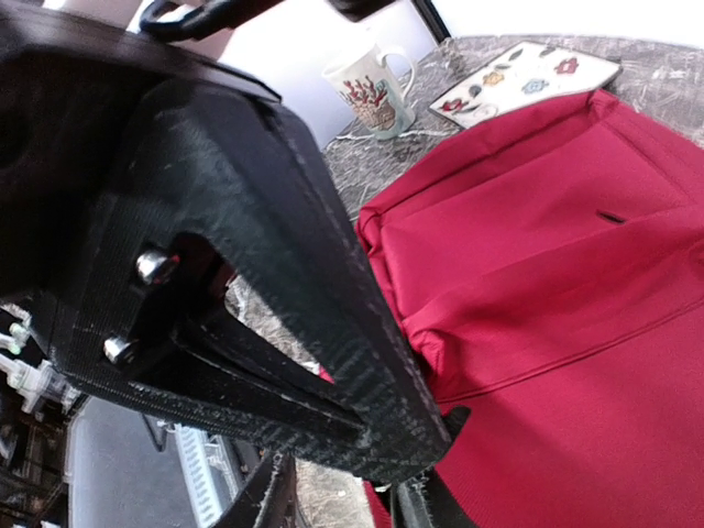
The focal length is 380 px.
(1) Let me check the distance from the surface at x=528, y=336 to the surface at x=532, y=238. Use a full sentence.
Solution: A string stretched from the surface at x=528, y=336 to the surface at x=532, y=238 would measure 87 millimeters.
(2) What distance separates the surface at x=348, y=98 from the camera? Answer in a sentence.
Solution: The camera's distance to the surface at x=348, y=98 comes out to 513 millimeters.
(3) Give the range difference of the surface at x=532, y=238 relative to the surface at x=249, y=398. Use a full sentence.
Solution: From the camera, the surface at x=532, y=238 is more distant than the surface at x=249, y=398 by 191 millimeters.
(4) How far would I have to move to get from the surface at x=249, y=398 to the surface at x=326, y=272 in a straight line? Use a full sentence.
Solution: The vector from the surface at x=249, y=398 to the surface at x=326, y=272 has a length of 34 millimeters.
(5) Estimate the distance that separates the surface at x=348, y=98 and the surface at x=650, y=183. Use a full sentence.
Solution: Measured point to point, the surface at x=348, y=98 and the surface at x=650, y=183 are 416 millimeters apart.
